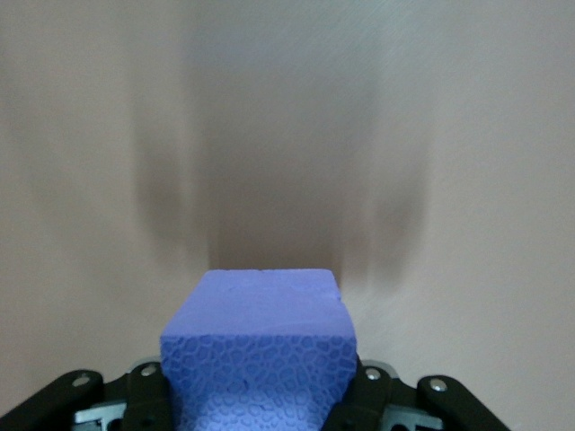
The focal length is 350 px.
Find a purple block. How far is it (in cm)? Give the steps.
Location: (258, 346)
Edges: (161, 350), (355, 350)
Size in pixels = 355 − 161 = 194 px
True size ≈ 5.9 cm
Distance = focal length × true size / size in pixels = 350 × 5.9 / 194 = 10.6 cm
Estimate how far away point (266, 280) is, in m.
0.150
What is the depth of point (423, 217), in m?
0.170
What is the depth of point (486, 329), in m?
0.175
